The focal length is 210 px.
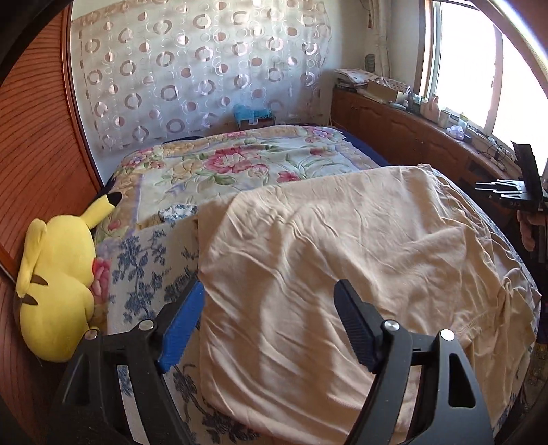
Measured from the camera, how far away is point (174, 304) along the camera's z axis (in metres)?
0.087

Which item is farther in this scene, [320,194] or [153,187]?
[153,187]

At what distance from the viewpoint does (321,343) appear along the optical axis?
0.458 feet

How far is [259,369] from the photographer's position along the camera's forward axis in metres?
0.127

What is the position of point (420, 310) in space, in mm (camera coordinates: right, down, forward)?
(151, 80, 159)

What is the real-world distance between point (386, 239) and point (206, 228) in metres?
0.204

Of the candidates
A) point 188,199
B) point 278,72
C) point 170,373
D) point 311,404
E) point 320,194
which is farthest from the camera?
point 278,72

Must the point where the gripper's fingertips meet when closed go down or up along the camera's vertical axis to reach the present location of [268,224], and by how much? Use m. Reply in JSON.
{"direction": "up", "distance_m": 0.041}

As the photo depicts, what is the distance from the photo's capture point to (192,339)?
152 mm

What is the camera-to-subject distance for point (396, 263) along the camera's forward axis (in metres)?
0.201

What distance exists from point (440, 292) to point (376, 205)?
150mm

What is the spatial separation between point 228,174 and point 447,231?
78.3 cm

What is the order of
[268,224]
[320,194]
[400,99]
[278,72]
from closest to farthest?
[268,224], [320,194], [400,99], [278,72]

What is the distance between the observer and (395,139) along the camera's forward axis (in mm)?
1335

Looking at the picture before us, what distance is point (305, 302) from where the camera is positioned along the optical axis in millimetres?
170

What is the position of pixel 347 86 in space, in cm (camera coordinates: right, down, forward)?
(76.9, -139.9, 160.6)

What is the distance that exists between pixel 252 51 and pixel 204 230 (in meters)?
1.876

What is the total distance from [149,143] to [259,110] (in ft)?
3.379

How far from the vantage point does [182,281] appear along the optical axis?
7.49 inches

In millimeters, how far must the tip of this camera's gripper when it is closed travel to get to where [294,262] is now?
58

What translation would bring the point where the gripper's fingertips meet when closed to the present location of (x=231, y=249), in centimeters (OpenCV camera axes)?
(-3.4, -1.8, 5.6)

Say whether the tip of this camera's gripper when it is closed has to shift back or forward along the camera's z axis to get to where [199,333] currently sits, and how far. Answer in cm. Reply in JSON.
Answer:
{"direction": "forward", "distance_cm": 2.5}

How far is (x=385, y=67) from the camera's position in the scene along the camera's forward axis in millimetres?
1332

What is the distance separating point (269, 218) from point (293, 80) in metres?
1.940

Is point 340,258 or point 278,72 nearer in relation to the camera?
point 340,258

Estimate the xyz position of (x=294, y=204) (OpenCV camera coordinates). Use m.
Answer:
(0.030, -0.030, 0.247)

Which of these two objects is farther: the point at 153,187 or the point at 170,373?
the point at 153,187
